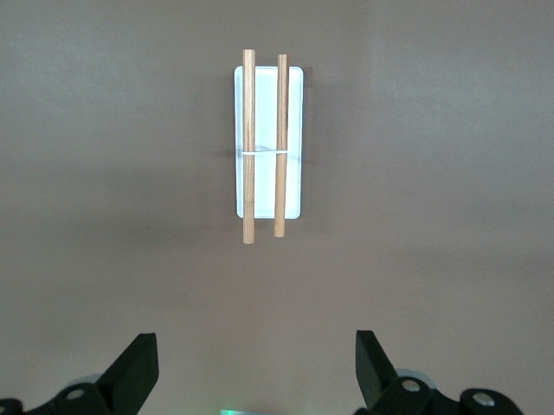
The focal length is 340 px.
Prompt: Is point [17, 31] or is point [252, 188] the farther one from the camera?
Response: point [17, 31]

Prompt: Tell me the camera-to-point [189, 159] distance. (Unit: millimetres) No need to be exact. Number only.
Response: 548

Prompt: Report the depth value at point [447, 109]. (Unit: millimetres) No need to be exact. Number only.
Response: 525

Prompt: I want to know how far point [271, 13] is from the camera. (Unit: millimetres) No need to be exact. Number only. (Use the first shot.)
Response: 497

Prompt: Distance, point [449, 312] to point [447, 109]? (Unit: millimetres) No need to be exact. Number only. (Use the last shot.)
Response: 358

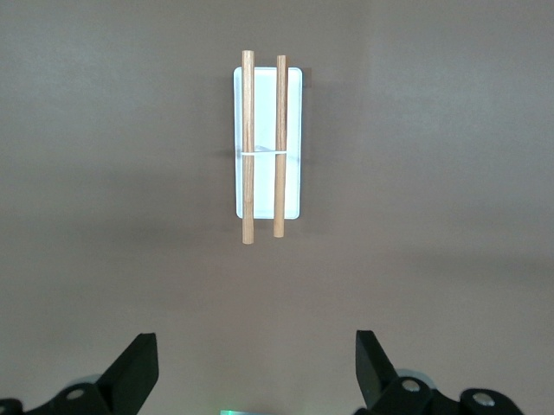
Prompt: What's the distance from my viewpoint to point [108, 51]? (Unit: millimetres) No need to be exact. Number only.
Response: 513

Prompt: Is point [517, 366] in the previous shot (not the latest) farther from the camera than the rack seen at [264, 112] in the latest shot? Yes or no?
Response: Yes.

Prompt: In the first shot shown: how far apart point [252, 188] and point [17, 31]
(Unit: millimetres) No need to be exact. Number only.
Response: 443

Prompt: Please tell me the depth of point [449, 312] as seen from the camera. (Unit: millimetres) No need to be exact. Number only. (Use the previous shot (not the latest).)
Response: 606

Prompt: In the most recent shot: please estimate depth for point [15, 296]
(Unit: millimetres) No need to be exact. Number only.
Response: 609

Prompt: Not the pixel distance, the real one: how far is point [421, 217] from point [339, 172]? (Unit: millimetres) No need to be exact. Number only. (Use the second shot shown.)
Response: 161

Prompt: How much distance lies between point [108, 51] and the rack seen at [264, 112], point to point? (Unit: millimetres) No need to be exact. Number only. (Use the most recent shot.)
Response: 258

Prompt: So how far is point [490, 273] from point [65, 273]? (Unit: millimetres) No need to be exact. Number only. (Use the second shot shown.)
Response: 758

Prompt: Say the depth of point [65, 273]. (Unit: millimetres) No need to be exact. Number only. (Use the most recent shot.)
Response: 598

